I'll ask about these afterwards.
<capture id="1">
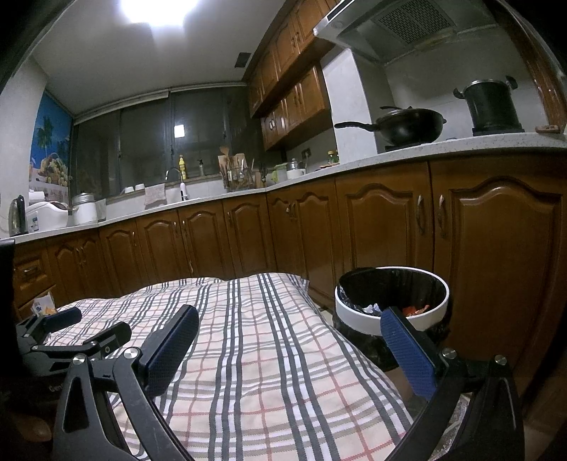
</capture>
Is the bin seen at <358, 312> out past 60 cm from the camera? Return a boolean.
false
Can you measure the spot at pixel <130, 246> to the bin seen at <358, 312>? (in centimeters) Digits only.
167
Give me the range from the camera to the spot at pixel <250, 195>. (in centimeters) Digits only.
167
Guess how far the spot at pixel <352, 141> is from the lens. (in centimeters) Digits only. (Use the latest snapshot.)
113
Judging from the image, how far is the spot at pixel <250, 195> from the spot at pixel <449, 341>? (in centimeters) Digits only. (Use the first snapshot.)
158
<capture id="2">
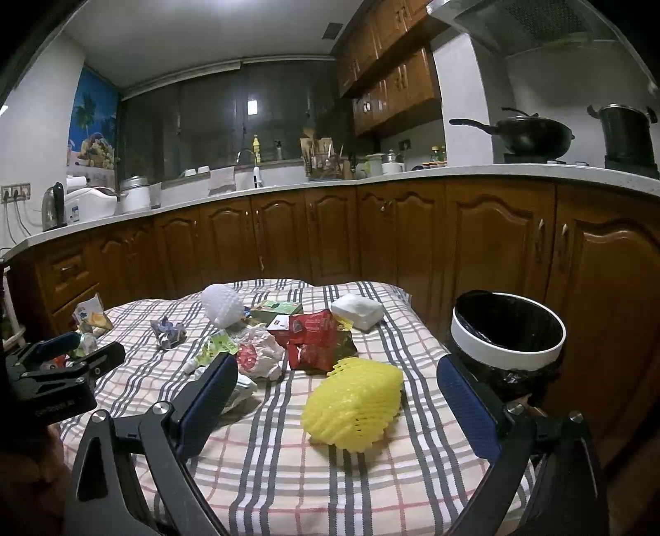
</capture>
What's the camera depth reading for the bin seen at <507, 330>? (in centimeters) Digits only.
41
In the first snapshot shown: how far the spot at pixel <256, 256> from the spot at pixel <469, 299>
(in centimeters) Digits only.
152
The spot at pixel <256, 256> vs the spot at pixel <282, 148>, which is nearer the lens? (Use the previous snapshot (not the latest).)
spot at pixel <256, 256>
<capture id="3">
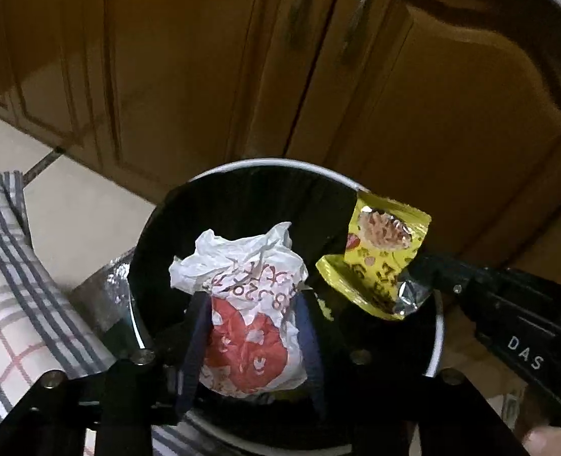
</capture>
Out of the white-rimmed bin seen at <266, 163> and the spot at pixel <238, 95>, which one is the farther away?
spot at pixel <238, 95>
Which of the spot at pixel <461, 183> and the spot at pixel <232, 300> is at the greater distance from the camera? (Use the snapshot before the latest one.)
spot at pixel <461, 183>
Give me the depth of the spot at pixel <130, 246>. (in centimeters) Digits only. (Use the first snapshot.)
134
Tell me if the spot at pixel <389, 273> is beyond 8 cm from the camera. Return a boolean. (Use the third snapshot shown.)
true
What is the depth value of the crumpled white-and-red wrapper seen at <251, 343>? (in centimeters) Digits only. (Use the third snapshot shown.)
11
